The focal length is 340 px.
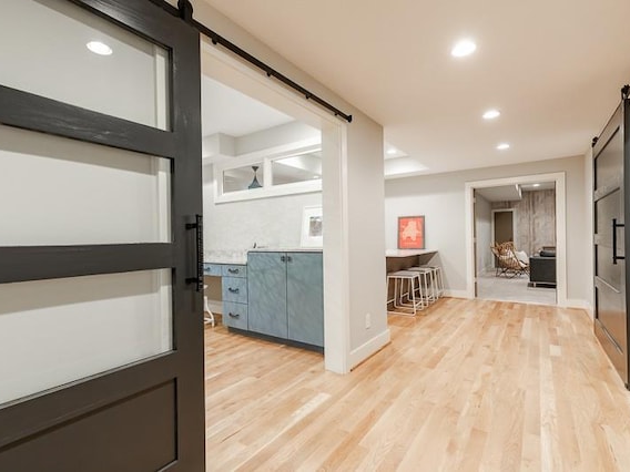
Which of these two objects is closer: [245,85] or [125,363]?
[125,363]

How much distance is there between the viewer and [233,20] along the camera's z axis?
73.4 inches

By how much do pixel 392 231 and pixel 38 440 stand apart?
6348 mm

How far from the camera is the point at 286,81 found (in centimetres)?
222

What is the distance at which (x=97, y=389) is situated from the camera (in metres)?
1.14

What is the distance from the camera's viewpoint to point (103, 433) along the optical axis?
3.81 feet

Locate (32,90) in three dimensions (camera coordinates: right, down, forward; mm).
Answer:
(-877, -452, 1037)

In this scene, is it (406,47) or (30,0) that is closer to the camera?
(30,0)

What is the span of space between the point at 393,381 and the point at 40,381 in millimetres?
2297

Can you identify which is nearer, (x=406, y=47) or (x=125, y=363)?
(x=125, y=363)

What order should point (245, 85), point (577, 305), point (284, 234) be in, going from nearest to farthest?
point (245, 85) → point (284, 234) → point (577, 305)

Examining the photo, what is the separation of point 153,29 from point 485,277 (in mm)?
10040

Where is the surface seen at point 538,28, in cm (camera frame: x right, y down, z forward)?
(127, -118, 199)

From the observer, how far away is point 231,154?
183 inches

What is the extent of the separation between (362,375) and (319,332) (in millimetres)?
616

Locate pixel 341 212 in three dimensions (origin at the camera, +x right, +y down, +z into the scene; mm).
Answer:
(214, -199, 2873)

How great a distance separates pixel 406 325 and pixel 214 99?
344cm

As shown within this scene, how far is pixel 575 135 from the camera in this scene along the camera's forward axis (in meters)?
4.18

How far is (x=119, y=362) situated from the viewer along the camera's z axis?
1240 millimetres

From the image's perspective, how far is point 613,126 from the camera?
282 centimetres

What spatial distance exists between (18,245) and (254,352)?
263 cm

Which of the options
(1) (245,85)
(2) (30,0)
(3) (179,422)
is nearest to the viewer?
(2) (30,0)

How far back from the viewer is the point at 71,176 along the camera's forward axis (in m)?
1.13
